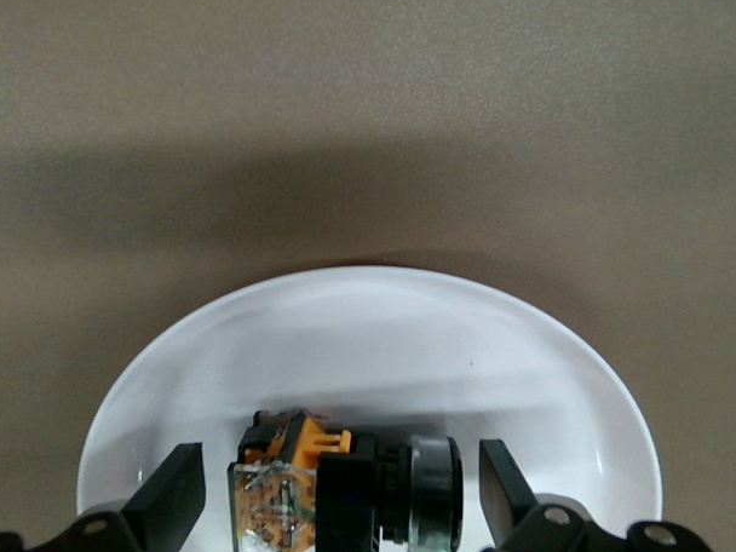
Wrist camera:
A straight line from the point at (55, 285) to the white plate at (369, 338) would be 10 cm long.
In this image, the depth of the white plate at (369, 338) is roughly 15 cm.
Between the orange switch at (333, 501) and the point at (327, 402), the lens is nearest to the orange switch at (333, 501).
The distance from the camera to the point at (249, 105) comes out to 13 cm.
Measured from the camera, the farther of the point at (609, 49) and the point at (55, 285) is the point at (55, 285).
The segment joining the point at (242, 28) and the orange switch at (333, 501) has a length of 13 cm.
